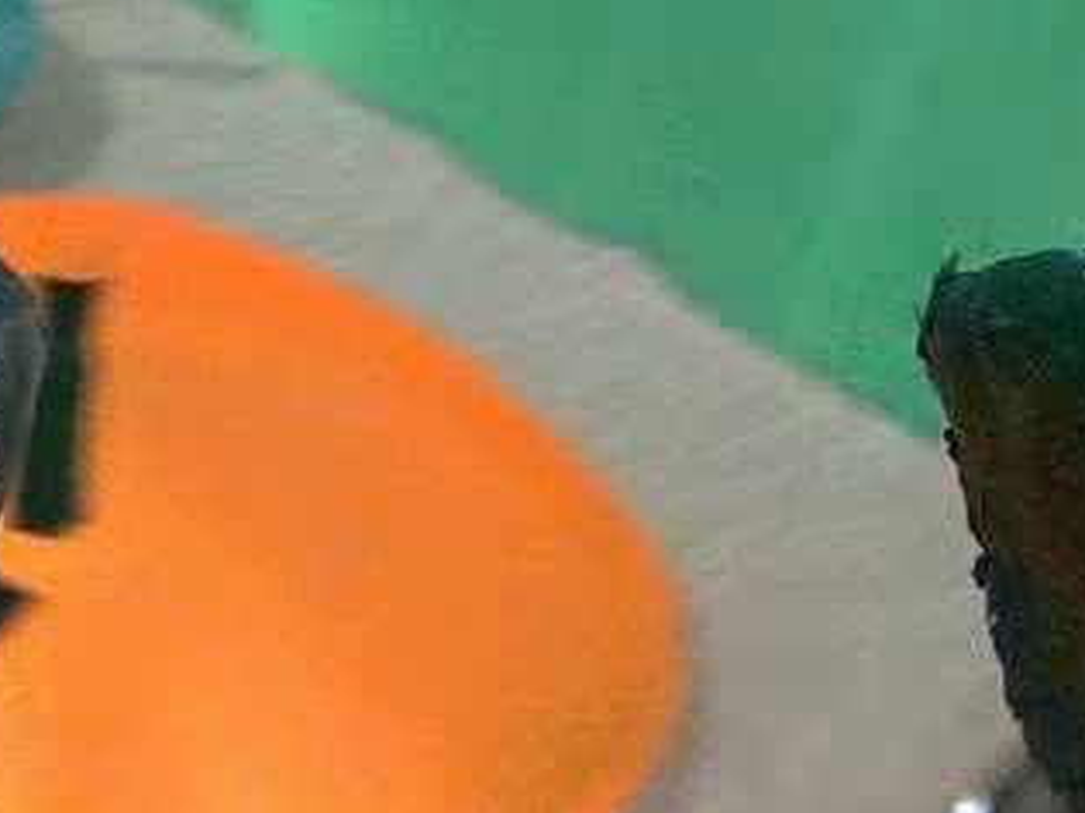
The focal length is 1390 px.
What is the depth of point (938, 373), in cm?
9.8
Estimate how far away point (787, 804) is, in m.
0.256
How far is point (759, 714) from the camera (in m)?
0.272
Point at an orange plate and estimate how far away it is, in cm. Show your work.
Pixel: (208, 759)
Opposite edges: (9, 623), (680, 697)
Apparent span = sqrt((680 - 9)^2 + (697 - 623)^2) = 675 px
True span ≈ 12.6 cm
Distance = focal length * true span / apparent span = 1390 * 12.6 / 675 = 25.9 cm
